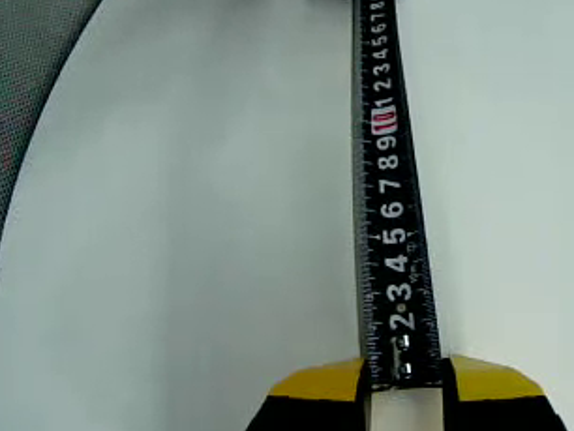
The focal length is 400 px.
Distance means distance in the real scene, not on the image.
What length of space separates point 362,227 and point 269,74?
0.352 ft

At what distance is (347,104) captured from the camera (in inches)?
7.07

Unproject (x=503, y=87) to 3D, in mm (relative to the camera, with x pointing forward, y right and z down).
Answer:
(158, 99, -60)

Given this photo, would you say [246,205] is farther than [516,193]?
Yes

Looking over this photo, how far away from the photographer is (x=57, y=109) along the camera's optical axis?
10.20 inches

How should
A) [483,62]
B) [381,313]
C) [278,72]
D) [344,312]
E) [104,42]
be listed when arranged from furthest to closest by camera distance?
[104,42] → [278,72] → [483,62] → [344,312] → [381,313]

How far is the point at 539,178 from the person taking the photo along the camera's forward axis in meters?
0.138

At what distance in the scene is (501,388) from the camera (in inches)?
3.12

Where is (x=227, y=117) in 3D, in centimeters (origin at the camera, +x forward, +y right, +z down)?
(19.9, -3.2, -4.9)

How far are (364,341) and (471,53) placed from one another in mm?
147

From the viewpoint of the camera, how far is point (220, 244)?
0.564 ft

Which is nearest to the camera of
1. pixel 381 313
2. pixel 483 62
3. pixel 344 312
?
pixel 381 313

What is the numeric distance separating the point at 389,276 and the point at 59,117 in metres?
0.257

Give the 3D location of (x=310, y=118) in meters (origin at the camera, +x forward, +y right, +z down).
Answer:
(0.182, 0.010, -0.045)

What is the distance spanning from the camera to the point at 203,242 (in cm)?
17.5

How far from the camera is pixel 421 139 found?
161mm

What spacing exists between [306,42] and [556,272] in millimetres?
170

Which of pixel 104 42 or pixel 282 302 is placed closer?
pixel 282 302

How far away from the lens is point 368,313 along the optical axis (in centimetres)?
12.3

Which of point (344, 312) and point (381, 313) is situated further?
point (344, 312)

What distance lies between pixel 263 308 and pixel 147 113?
136 mm

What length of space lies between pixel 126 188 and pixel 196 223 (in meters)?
0.054

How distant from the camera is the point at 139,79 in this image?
0.237 metres
